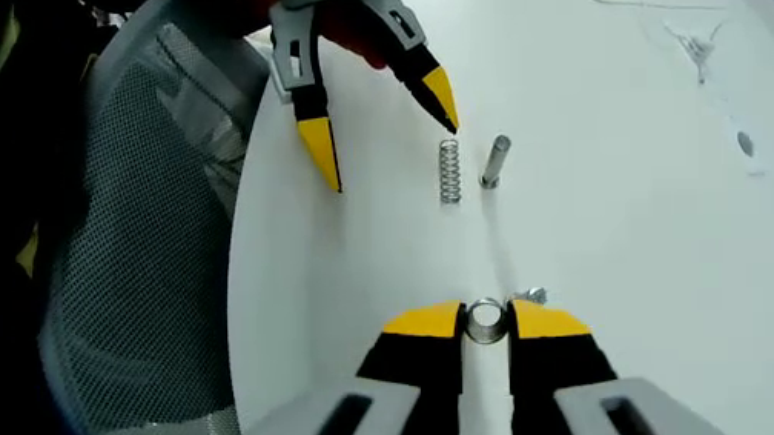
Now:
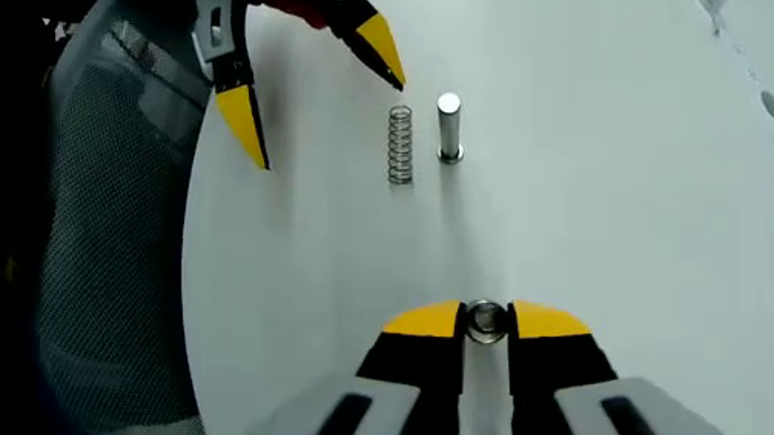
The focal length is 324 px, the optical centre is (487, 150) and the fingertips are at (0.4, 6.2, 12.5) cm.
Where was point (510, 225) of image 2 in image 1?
[536, 240]
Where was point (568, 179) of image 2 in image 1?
[580, 205]
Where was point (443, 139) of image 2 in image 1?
[487, 168]
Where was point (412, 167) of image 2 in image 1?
[460, 190]
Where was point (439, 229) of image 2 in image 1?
[482, 244]
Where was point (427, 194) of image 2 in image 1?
[472, 214]
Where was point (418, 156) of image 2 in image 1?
[464, 181]
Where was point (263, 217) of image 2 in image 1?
[320, 228]
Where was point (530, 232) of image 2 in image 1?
[551, 248]
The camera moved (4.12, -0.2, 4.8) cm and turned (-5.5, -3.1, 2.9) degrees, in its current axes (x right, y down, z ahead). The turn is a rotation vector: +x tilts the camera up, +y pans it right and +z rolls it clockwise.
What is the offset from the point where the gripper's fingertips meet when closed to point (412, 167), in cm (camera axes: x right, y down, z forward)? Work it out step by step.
Same point in image 1: (460, 190)
Lens distortion: small
Corrected for the turn = (460, 190) rotated by (5.5, 3.1, -2.9) degrees = (479, 159)
Shift in x = 479 − 412 = 67 px
Pixels from centre = 479 − 487 = -8 px
Depth = (focal length × move right − pixels from centre × move ahead) ÷ shift = (324 × 4.12 − (-8) × 4.8) ÷ 67 = (1334.88 − (-38.4)) ÷ 67 = 1373.28 ÷ 67 = 20.5 cm
Right of the camera = (x − centre x) × depth ÷ focal length = (412 − 487) × 20.5 ÷ 324 = -4.7 cm
Down from the camera = (y − centre y) × depth ÷ focal length = (167 − 150) × 20.5 ÷ 324 = 1.1 cm
From the fingertips = (right, down, depth) − fingertips = (-4.7, 1.1, 20.5) − (0.4, 6.2, 12.5) = (-5.1, -5.1, 8.0) cm
Would the fingertips close on that exact spot? no
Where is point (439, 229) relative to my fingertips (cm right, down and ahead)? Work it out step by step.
Same point in image 1: (482, 244)
Lens distortion: small
Corrected for the turn = (482, 244) rotated by (5.5, 3.1, -2.9) degrees = (503, 211)
Shift in x = 503 − 439 = 64 px
Pixels from centre = 503 − 487 = 16 px
Depth = (focal length × move right − pixels from centre × move ahead) ÷ shift = (324 × 4.12 − 16 × 4.8) ÷ 64 = (1334.88 − 76.8) ÷ 64 = 1258.08 ÷ 64 = 19.7 cm
Right of the camera ≈ -3.0 cm
Down from the camera ≈ 5.0 cm
From the fingertips = (right, down, depth) − fingertips = (-3.0, 5.0, 19.7) − (0.4, 6.2, 12.5) = (-3.4, -1.2, 7.2) cm
Would the fingertips close on that exact spot? no
